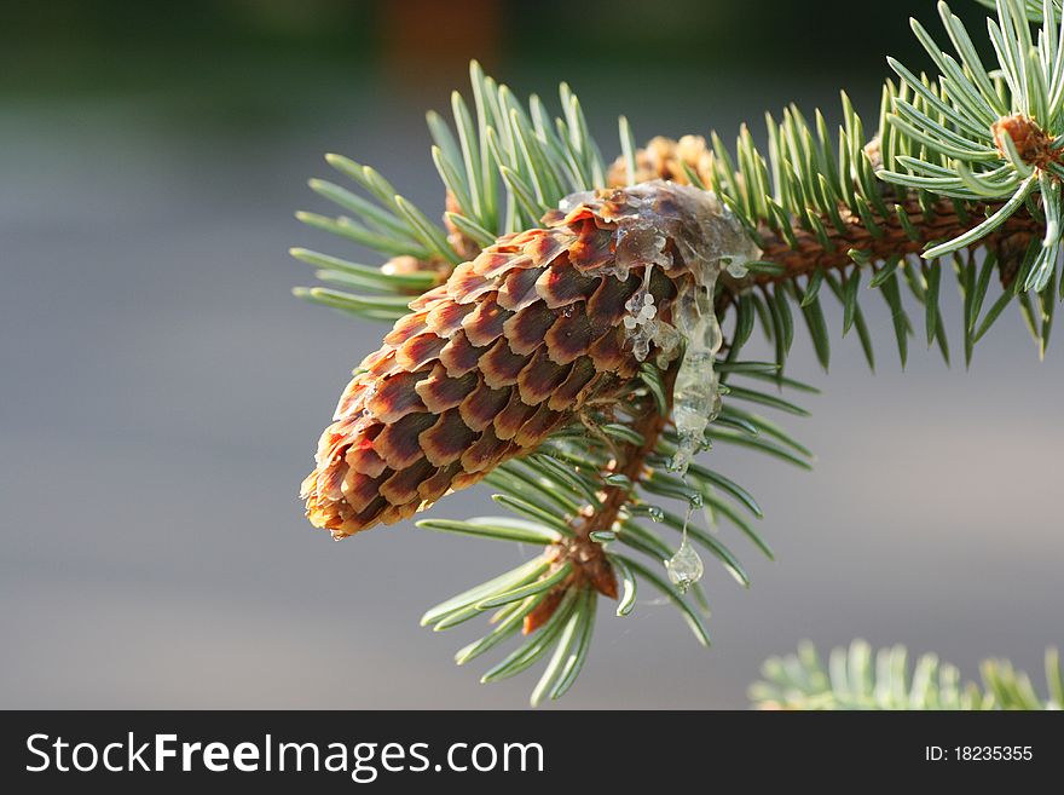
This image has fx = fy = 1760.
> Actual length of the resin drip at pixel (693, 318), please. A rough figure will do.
6 cm
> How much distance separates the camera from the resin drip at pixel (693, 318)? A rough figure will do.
25 cm
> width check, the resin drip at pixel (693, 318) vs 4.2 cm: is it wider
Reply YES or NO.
NO
